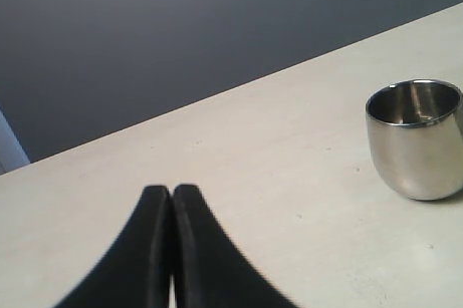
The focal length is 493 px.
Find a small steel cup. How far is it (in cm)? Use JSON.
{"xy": [421, 138], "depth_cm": 37.2}
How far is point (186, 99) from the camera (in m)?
1.004
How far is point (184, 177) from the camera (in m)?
0.570
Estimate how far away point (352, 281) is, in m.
0.365
